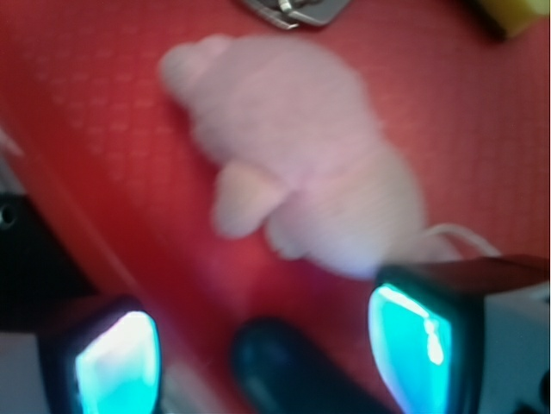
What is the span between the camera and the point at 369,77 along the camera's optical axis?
9.3 centimetres

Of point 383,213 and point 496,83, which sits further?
point 496,83

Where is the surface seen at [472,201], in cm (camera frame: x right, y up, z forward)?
(7.3, 0.3, 9.4)

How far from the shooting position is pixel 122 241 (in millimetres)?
84

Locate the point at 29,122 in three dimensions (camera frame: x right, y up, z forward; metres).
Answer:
(-0.072, 0.028, 0.082)

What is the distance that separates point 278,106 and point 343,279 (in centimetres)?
6.0

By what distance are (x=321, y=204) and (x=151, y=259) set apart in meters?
0.055

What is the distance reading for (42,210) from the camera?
7.9cm

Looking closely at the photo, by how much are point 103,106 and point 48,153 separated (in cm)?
2.4

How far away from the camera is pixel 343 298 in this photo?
95 mm

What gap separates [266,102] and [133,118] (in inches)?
2.08

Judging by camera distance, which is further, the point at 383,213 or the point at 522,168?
the point at 522,168

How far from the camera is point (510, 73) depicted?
9.3 cm

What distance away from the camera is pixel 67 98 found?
9.3 cm

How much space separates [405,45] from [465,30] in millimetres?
25

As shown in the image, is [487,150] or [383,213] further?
[487,150]

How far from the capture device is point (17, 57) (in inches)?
3.63

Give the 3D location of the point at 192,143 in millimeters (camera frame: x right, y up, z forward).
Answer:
(-23, 22, 94)

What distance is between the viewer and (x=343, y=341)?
9.6cm

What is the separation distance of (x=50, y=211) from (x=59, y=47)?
6.1 cm

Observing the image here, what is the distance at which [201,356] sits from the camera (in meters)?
0.080
